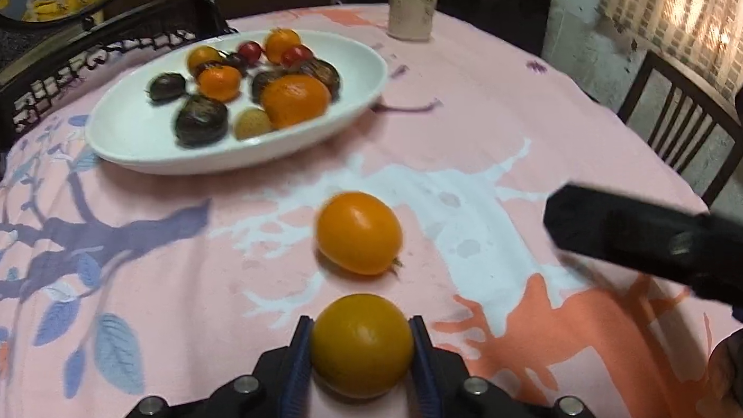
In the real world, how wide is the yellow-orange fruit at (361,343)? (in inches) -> 1.3in.
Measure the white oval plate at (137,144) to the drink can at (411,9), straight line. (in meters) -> 0.370m.
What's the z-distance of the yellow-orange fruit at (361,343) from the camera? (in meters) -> 0.097m.
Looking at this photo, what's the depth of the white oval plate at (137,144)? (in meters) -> 0.200m.
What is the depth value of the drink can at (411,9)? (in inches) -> 13.9in.
